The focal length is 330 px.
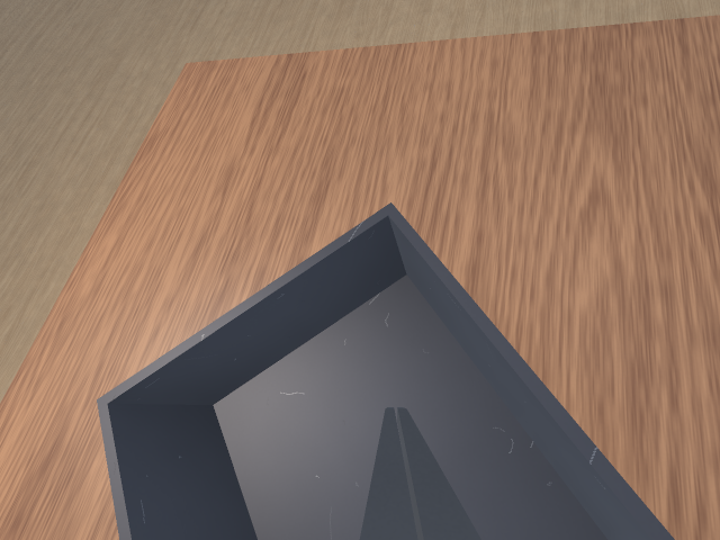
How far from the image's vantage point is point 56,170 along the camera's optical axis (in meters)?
1.519

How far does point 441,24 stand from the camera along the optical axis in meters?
1.266

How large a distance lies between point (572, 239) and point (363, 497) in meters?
0.120

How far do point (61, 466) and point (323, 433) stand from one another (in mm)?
122

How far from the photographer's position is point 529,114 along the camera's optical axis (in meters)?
0.154

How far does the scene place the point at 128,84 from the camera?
5.415 ft

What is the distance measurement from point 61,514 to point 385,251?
170 millimetres

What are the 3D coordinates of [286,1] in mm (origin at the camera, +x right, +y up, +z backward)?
(-354, 1291, -1590)

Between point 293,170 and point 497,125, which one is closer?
point 497,125

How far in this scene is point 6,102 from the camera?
1.901m

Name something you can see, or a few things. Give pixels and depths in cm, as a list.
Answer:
- tray (317, 399): 12.5 cm

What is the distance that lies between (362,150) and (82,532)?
0.666ft

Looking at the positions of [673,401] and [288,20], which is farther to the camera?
[288,20]

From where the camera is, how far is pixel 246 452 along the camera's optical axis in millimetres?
124

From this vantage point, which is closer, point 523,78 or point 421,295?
point 421,295

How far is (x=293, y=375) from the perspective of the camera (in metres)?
0.131

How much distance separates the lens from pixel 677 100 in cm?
13.9

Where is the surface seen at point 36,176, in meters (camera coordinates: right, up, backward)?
(-1.509, 0.438, -1.542)
